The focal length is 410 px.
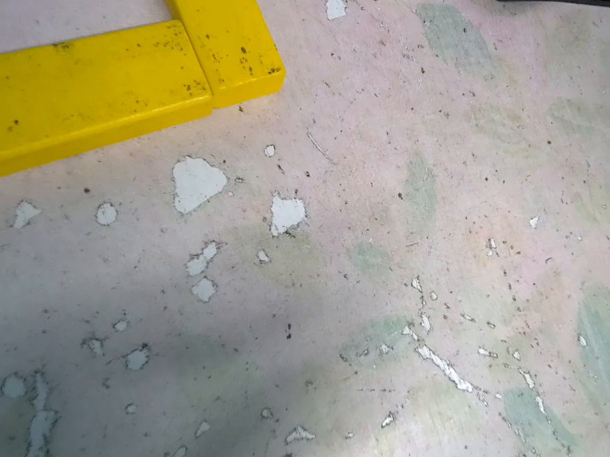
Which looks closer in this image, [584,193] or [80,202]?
[80,202]

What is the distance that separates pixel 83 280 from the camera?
144 mm

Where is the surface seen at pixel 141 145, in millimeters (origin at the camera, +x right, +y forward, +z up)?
(-57, 156, 27)

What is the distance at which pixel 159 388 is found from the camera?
14.3 centimetres

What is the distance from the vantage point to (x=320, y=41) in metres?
0.18

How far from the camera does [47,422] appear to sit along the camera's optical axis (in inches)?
5.31

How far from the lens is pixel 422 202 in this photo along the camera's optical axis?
0.594 feet

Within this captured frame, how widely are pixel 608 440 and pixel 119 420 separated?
0.723ft

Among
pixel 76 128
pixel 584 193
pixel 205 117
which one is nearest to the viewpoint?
pixel 76 128

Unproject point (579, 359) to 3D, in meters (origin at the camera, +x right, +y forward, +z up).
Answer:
(0.138, 0.188, -0.062)

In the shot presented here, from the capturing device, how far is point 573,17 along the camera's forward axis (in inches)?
8.92

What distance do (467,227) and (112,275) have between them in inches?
5.72

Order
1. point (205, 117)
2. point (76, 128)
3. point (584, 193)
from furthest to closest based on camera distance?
point (584, 193)
point (205, 117)
point (76, 128)

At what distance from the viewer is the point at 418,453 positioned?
0.526 feet

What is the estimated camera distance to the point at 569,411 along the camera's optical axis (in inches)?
7.16

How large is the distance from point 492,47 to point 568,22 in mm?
63

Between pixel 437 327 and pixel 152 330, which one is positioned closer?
pixel 152 330

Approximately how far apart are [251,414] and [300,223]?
0.224 feet

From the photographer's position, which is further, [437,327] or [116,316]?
[437,327]

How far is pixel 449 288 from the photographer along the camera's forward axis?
0.18 metres

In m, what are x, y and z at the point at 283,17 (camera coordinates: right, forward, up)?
(-0.008, 0.179, 0.083)

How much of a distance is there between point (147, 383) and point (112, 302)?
0.03 m

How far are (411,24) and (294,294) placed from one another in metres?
0.13
